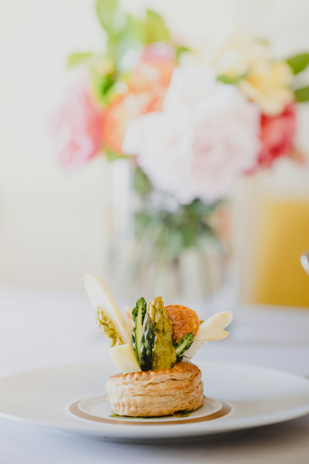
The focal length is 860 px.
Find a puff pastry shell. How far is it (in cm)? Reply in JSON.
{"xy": [156, 391], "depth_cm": 60.5}
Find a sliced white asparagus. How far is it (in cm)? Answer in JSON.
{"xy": [107, 305], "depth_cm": 66.2}
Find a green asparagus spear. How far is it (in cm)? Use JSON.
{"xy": [161, 335], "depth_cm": 63.7}
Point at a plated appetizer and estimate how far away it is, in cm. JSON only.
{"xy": [153, 352], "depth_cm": 63.2}
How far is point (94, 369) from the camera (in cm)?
74.7
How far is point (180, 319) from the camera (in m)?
0.657
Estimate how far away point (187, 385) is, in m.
0.616
